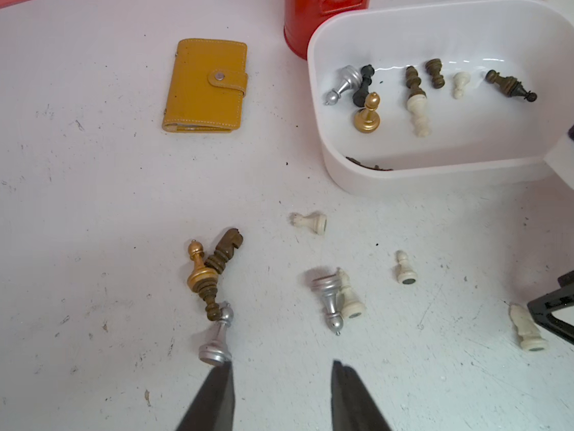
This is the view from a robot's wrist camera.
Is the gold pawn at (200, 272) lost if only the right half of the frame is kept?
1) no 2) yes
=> 2)
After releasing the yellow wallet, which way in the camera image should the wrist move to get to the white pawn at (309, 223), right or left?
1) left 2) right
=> 2)
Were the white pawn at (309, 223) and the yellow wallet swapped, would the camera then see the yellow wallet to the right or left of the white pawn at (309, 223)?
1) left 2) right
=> 2)
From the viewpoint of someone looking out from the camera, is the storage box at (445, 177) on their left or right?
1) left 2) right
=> 2)
